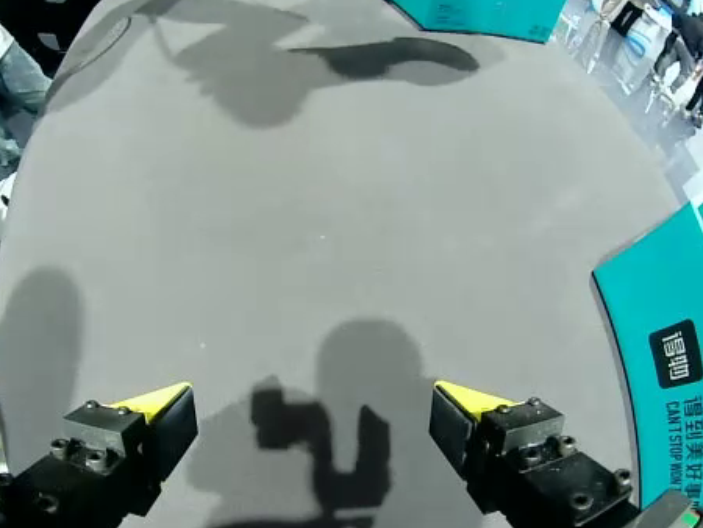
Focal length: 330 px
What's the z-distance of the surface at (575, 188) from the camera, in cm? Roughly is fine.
Close to 31 centimeters.
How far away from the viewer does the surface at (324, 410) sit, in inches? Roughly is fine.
That's 8 inches.
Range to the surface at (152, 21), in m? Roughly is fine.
That's 0.40 meters.
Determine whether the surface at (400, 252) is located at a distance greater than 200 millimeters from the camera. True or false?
True.
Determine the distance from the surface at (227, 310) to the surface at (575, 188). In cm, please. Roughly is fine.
About 38 centimeters apart.
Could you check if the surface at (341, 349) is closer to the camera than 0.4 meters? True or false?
True.
